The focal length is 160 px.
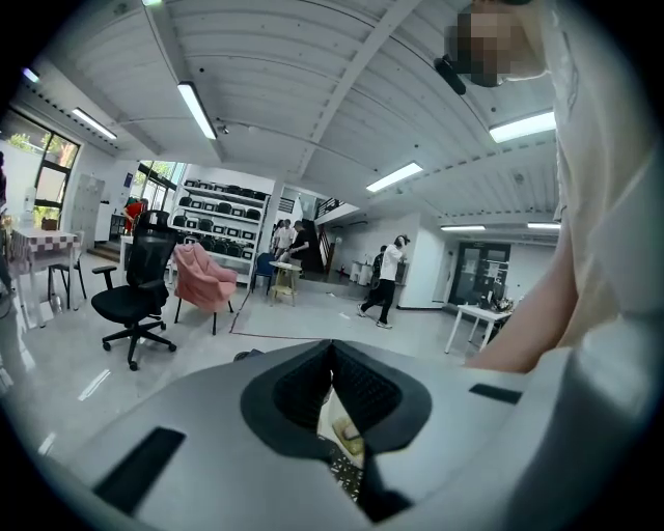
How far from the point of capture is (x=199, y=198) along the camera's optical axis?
267.1cm

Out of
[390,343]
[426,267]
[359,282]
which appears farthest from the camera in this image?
[359,282]

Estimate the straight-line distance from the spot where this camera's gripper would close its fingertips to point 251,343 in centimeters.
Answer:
178.8

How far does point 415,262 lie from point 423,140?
3188 mm

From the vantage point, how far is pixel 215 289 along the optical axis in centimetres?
137.8

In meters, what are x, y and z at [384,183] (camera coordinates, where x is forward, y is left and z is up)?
(2.445, -0.911, 1.412)

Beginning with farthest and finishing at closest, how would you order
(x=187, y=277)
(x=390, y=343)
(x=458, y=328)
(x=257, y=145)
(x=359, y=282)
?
(x=359, y=282)
(x=458, y=328)
(x=257, y=145)
(x=390, y=343)
(x=187, y=277)

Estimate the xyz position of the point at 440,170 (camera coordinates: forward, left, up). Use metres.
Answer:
(2.159, -1.892, 1.643)

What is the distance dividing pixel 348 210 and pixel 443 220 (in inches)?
119.73

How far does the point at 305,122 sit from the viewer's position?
183.6 centimetres

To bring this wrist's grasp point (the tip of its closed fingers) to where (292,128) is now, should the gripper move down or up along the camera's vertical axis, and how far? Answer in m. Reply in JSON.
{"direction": "up", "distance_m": 2.219}

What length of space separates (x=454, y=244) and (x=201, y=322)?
6.973 metres

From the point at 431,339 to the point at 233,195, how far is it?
15.520 ft

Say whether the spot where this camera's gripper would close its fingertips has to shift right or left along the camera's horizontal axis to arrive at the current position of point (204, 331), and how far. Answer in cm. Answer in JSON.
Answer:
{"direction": "left", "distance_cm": 139.2}

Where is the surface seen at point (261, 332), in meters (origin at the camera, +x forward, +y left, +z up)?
(1.733, 0.842, -0.821)

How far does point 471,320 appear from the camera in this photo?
383.2 cm

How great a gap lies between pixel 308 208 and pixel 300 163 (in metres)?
3.499

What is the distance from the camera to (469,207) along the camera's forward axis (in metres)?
2.919

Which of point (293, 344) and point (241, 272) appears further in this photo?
point (241, 272)

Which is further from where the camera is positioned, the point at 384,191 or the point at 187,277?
the point at 384,191

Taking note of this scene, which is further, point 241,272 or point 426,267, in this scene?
point 426,267

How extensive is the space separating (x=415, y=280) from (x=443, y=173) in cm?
296.0

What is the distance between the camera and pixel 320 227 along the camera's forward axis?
6253mm

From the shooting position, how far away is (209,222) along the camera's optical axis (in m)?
2.735

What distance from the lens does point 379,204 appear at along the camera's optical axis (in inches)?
169.87

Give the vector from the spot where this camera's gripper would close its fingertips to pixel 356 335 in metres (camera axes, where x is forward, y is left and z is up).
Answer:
(2.095, -0.364, -0.998)

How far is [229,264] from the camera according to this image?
147.20 inches
